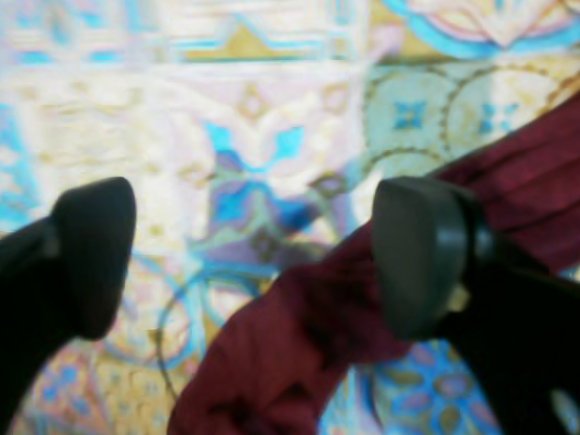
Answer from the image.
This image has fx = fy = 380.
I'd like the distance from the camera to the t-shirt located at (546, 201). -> 0.13 meters.
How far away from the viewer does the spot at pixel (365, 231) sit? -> 0.16 meters.
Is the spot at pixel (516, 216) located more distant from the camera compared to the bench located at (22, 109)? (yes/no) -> No.
